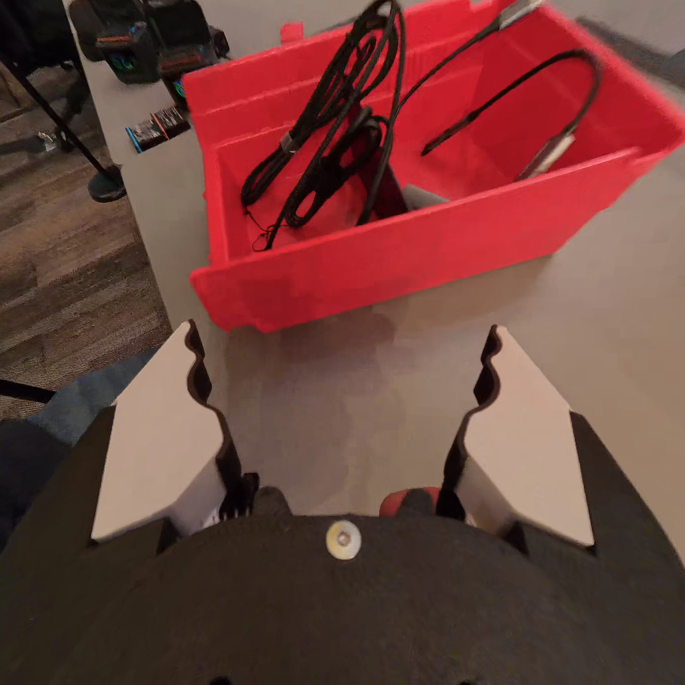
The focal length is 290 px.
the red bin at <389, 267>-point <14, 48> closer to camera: the red bin at <389, 267>
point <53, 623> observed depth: 4 cm
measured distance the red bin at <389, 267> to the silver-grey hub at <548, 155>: 13 cm
